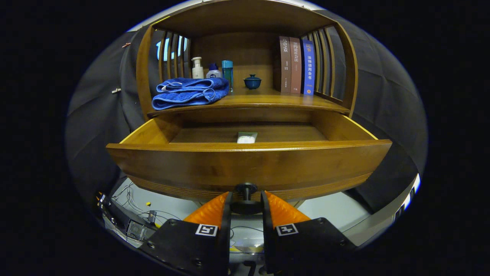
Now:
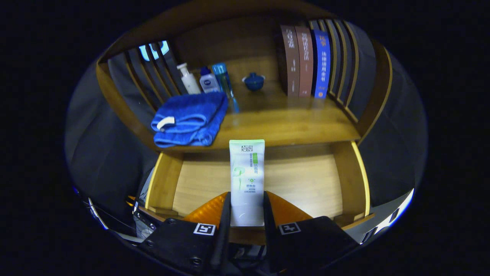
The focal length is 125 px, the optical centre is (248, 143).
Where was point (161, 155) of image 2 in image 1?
[153, 119]
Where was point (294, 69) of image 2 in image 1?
[287, 68]
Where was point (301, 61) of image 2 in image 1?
[292, 62]
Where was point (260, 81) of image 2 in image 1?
[258, 79]
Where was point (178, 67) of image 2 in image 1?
[193, 59]
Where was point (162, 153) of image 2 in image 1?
[155, 118]
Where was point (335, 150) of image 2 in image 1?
[329, 133]
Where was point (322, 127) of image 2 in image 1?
[313, 102]
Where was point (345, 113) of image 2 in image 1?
[331, 100]
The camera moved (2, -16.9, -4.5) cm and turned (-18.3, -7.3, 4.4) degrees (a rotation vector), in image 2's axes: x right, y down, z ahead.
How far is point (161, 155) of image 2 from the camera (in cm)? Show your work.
Match in image 1: (153, 119)
Lens distortion: too large to triangulate
Depth by eye ≈ 29.1 cm
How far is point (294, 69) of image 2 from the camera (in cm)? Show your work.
Match in image 1: (287, 68)
Lens distortion: too large to triangulate
Depth by eye ≈ 26.1 cm
